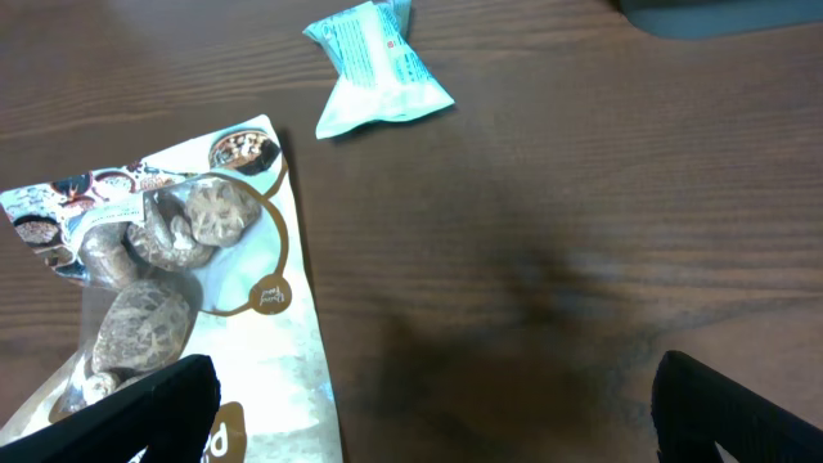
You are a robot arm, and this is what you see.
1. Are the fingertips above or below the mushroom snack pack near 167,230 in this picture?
below
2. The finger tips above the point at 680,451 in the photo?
yes
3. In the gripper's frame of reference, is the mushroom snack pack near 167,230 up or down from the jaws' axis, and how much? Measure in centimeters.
down by 2.8
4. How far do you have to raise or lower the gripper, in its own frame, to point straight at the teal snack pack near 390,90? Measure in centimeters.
up by 3.7
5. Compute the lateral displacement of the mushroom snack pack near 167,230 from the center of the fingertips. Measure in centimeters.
left by 13.5
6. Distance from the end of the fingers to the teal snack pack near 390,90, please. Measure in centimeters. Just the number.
20.3
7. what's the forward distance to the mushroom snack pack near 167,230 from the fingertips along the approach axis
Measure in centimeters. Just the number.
13.4
